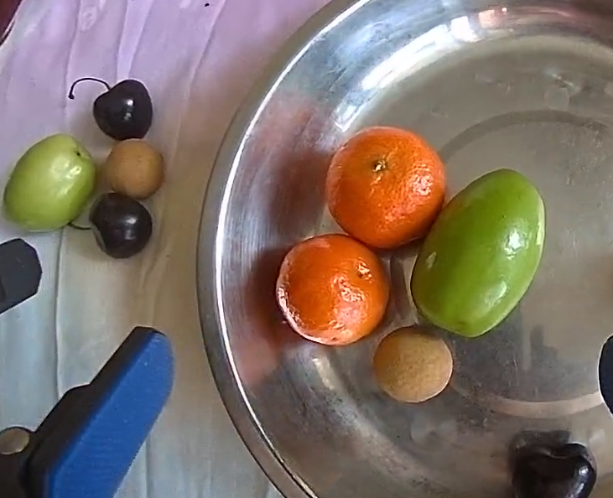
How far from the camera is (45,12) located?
0.264 m

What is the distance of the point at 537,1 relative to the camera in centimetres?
17.2

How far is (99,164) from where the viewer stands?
23.1 cm

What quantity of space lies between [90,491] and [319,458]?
10.3 centimetres

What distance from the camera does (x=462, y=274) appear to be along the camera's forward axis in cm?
15.1

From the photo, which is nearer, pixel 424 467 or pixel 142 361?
pixel 142 361

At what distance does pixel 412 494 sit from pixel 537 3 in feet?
0.636

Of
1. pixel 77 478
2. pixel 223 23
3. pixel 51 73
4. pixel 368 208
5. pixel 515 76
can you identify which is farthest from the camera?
pixel 51 73

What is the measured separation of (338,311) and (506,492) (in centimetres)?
9.3

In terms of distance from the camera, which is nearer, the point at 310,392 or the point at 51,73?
the point at 310,392

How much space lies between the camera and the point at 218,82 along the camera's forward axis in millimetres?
220

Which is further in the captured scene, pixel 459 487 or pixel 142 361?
pixel 459 487

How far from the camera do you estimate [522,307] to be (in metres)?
0.173

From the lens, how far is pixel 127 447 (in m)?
0.091

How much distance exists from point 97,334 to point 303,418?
0.338 feet

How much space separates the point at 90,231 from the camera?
0.228 m

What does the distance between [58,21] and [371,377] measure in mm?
258

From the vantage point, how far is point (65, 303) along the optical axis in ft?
0.738

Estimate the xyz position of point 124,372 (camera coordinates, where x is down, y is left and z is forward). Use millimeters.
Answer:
(25, 36, 94)

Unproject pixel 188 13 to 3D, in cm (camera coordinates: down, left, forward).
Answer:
(-11.4, 6.2, 23.2)

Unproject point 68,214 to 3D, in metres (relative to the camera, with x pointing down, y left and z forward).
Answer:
(-0.013, 0.110, 0.219)

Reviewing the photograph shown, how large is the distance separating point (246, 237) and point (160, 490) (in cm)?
11.6

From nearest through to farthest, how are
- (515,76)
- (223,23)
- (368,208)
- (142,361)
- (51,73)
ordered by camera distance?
(142,361)
(368,208)
(515,76)
(223,23)
(51,73)
